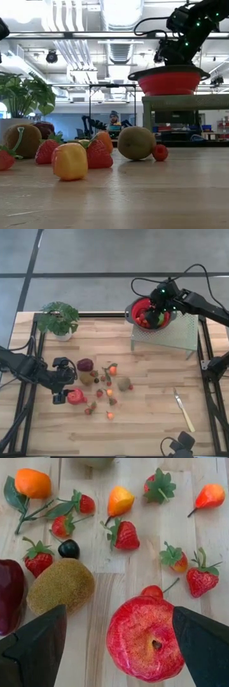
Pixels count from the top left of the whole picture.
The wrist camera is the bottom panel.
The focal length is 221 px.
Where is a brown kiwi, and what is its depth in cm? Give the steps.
Pixel: (62, 584)
Edge pixels: (37, 614), (85, 566)
Size in pixels = sqrt((85 - 37)^2 + (614 - 566)^2) = 68 px
Real size: about 6.7 cm
Distance = focal length * real size / size in pixels = 221 * 6.7 / 68 = 21.8 cm
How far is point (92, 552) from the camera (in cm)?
27.1
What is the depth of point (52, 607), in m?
0.212
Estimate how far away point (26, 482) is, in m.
0.254
